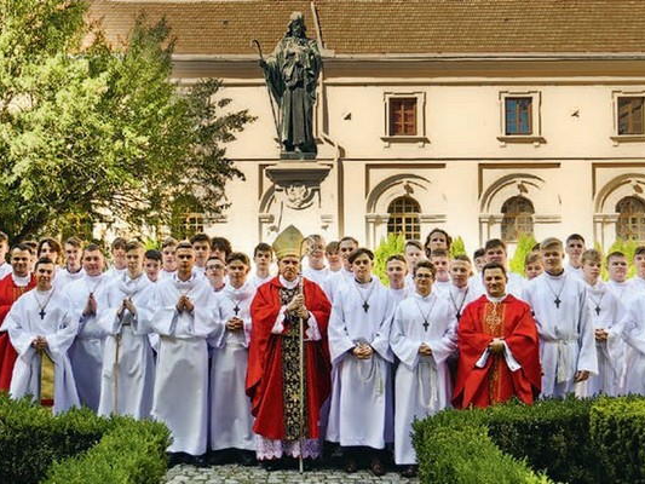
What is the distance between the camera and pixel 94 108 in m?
21.3

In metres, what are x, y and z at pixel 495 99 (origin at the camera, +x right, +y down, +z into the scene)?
(5.85, -4.80, 32.60)

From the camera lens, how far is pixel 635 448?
681 centimetres

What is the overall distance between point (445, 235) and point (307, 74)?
4054 millimetres

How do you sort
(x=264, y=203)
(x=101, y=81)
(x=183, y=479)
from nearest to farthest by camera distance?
(x=183, y=479) < (x=101, y=81) < (x=264, y=203)

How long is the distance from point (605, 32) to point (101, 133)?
65.4ft

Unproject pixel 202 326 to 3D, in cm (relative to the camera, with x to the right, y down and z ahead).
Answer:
(-119, 84, 956)

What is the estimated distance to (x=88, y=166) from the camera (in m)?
21.3

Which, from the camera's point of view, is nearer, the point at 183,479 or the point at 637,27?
the point at 183,479

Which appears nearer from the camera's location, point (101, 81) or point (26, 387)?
point (26, 387)

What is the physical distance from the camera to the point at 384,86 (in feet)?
107

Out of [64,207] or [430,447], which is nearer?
[430,447]

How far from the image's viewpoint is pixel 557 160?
3252 cm

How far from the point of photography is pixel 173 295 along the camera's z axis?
965 cm

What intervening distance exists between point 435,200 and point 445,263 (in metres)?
22.0

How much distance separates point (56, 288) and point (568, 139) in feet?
84.1

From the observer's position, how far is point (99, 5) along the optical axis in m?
35.8

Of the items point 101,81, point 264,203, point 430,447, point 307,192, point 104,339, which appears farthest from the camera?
point 264,203

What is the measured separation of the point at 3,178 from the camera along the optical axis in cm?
2044

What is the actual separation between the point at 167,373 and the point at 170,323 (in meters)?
0.50

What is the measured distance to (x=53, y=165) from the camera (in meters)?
20.5

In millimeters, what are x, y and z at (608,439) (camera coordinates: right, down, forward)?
(2061, 1428, 6972)

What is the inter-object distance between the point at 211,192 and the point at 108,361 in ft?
55.2
